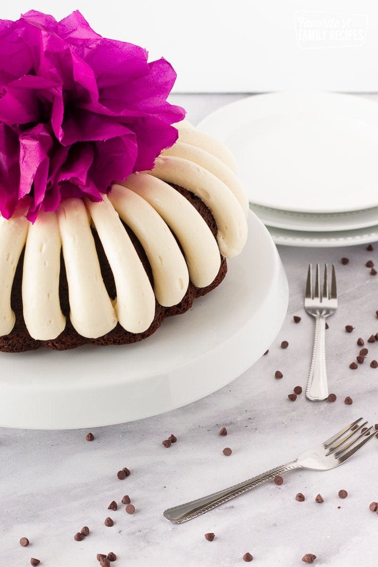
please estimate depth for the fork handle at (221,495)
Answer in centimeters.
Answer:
approximately 64.0 cm
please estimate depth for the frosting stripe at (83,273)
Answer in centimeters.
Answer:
approximately 59.7 cm
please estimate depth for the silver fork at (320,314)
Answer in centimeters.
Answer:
approximately 77.7 cm
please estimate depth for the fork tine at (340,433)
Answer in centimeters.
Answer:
approximately 67.8 cm
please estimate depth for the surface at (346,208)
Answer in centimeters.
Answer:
approximately 79.7 cm
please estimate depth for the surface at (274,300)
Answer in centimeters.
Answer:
approximately 66.6 cm
